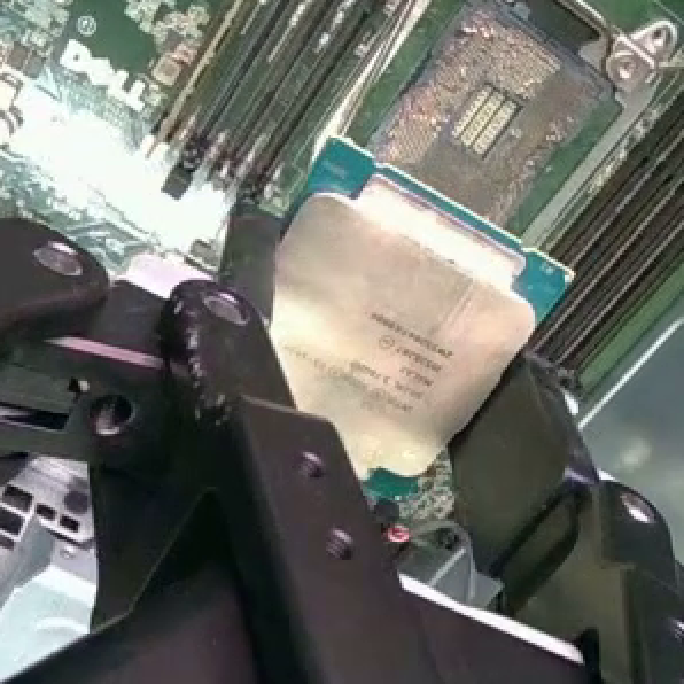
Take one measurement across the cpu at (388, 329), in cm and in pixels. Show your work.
Real size: about 4.1 cm
Edge pixels: (276, 261), (490, 391)
Size in the image = sqrt((490 - 276)^2 + (391 - 261)^2) = 250 px
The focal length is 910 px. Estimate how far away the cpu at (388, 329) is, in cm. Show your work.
Depth = focal length * real size / size in the image = 910 * 4.1 / 250 = 14.9 cm
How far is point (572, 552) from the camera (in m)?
0.114
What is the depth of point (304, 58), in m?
0.261
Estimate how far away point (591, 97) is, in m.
0.267
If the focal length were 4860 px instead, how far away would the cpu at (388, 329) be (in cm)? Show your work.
Depth = focal length * real size / size in the image = 4860 * 4.1 / 250 = 79.7 cm
